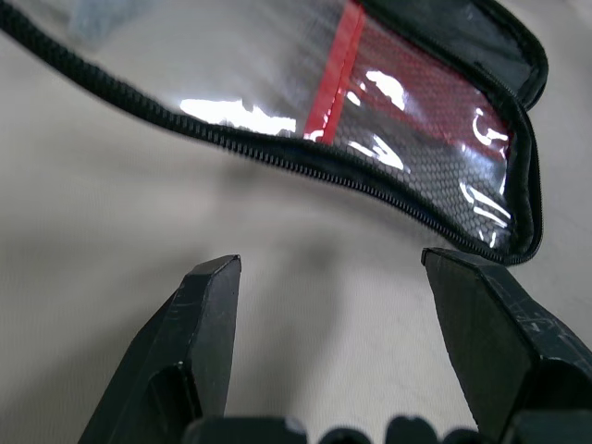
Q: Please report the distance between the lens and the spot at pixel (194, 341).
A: Its depth is about 64 millimetres.
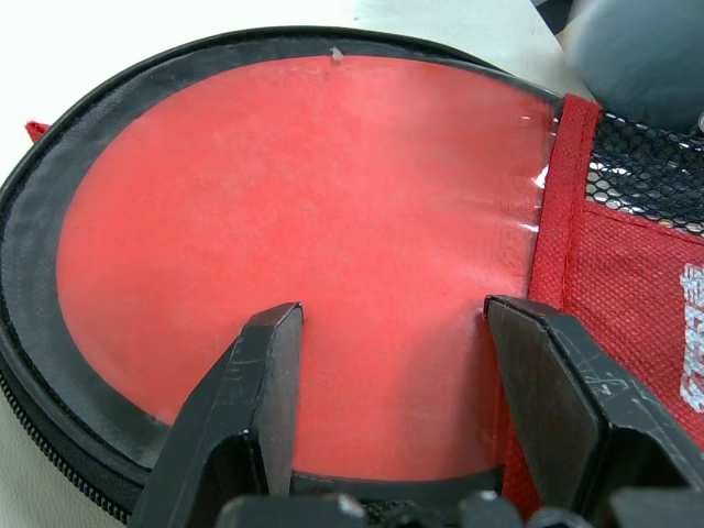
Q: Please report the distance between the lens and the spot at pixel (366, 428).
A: Its depth is about 96 millimetres.
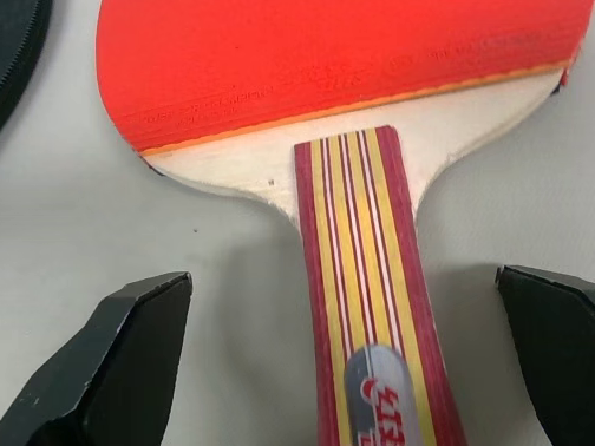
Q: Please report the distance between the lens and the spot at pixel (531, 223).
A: Its depth is about 113 millimetres.
